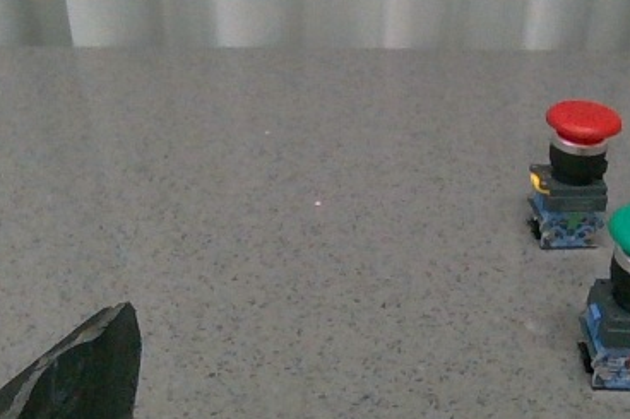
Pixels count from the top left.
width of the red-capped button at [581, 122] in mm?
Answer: 36 millimetres
